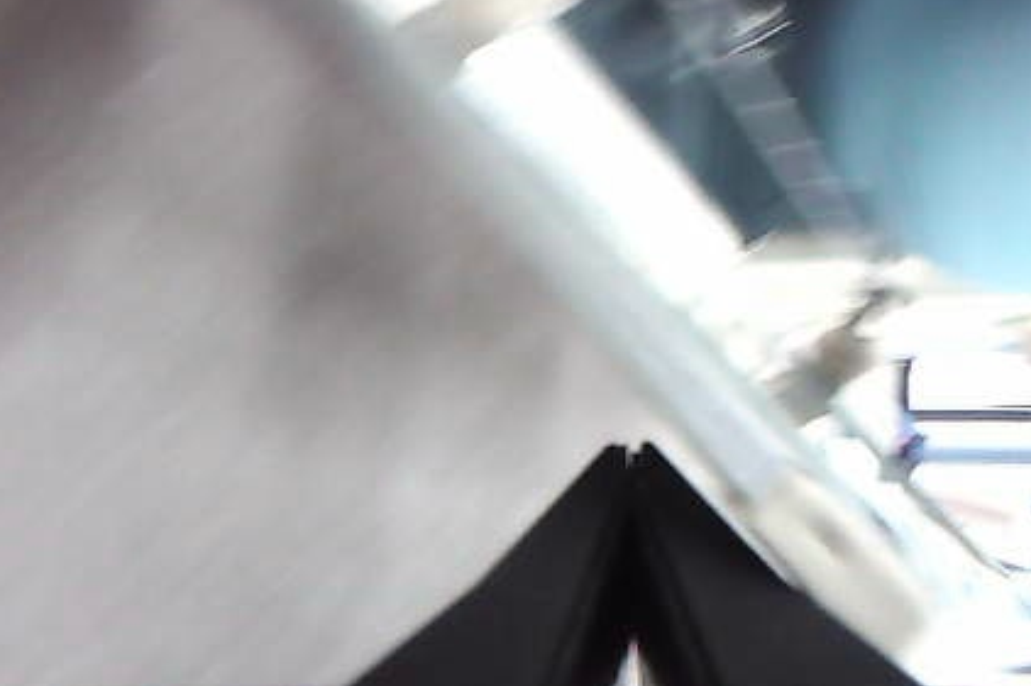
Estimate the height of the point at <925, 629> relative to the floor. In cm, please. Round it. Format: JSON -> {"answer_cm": 13}
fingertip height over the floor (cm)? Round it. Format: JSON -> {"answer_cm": 11}
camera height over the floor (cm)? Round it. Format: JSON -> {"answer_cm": 16}
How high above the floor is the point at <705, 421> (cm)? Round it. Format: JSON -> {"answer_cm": 10}
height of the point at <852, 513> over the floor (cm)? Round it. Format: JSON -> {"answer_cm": 12}
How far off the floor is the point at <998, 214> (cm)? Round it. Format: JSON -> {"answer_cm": 14}
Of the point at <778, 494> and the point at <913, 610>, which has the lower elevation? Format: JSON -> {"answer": "point at <778, 494>"}
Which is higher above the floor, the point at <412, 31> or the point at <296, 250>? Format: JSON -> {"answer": "point at <412, 31>"}
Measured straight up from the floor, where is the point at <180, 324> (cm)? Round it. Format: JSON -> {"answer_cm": 0}
